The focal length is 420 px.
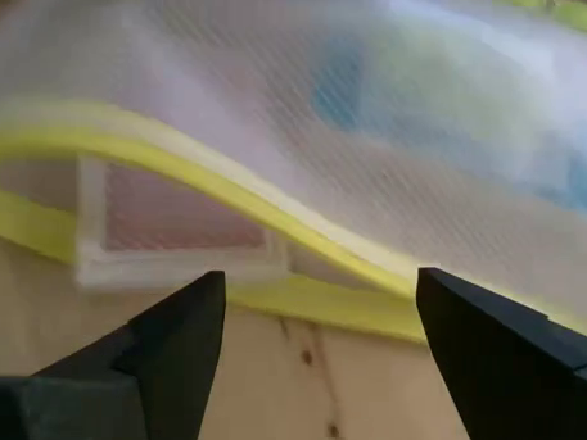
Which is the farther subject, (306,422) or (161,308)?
(306,422)

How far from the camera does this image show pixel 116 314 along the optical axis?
140 mm

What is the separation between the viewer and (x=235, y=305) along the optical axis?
0.15m

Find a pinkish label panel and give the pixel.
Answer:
[177, 217]

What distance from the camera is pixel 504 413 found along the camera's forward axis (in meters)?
0.07

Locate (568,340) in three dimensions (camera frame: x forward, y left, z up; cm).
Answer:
(6.7, -4.4, -1.9)

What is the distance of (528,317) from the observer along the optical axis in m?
0.08

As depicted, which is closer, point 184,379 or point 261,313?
point 184,379

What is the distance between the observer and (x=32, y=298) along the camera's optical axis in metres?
0.13

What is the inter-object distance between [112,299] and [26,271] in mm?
29

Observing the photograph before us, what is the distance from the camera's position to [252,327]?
15.3cm

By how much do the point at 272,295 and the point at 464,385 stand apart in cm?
8.3

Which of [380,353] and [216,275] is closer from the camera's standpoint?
[216,275]

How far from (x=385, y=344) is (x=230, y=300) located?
65mm

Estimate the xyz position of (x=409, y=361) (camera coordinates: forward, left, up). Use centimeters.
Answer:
(16.8, -4.7, -5.7)

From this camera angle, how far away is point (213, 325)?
9.0 cm

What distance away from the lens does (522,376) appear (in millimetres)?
67

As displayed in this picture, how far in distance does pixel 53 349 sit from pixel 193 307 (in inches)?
3.19
